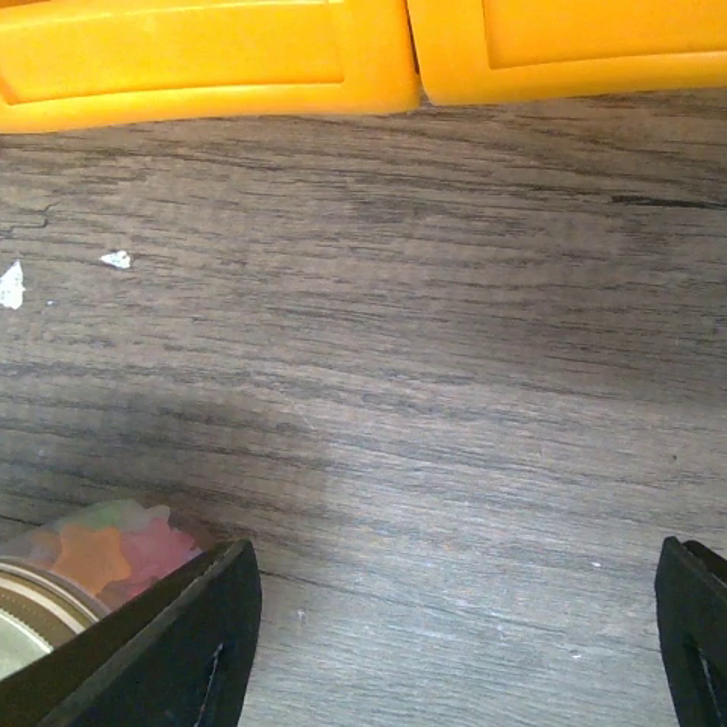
**Question:** what sideways move puts the gripper in line with the jar? Answer in cm. Reply in plain English.
**Answer:** 9.5 cm to the left, approximately.

**Question:** What up/down adjustment of the end effector, in its own frame, centers it on the jar? Answer in cm. Reply in plain English.
**Answer:** Target offset 3.1 cm down.

**Question:** How much further along its pointing direction must the tool tip go to reach the level of the jar? Answer in cm. Reply in plain English.
**Answer:** About 2.5 cm, forward only.

